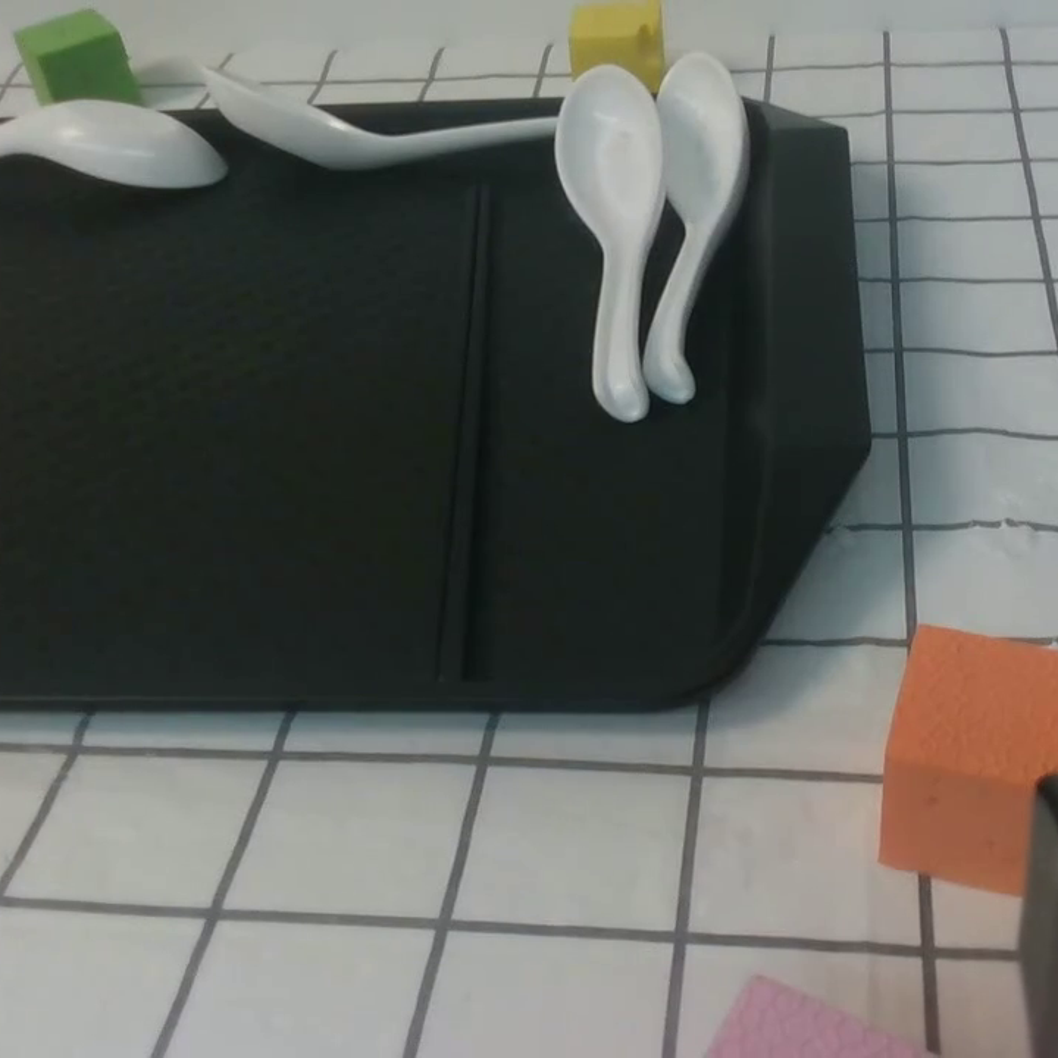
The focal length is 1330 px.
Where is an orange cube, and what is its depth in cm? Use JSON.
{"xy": [992, 700], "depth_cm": 23.8}
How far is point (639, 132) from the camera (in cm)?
42.6
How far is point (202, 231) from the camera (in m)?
0.45
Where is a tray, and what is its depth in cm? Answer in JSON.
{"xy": [156, 445], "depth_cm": 36.4}
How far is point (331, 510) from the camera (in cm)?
34.0
